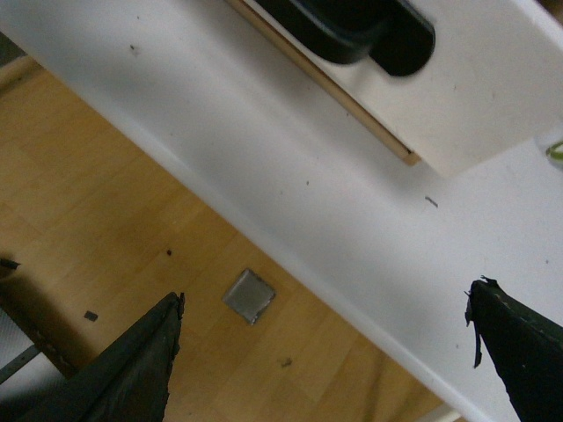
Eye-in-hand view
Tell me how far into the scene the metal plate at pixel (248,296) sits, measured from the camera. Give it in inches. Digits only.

41.5

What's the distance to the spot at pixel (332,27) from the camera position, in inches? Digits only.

5.2

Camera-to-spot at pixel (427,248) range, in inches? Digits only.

12.8

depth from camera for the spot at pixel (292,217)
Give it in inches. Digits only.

11.4

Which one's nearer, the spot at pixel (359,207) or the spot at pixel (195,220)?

spot at pixel (359,207)

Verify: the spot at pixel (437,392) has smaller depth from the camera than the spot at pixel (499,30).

no

